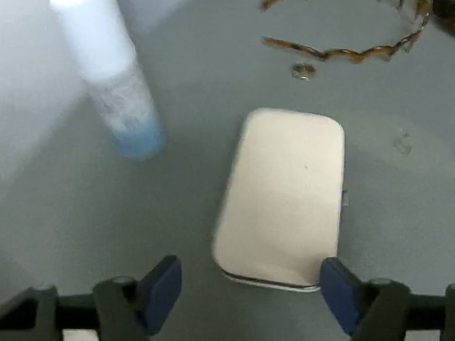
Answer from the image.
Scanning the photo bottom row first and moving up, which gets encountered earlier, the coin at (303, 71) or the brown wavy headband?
the coin
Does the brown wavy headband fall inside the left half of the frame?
no
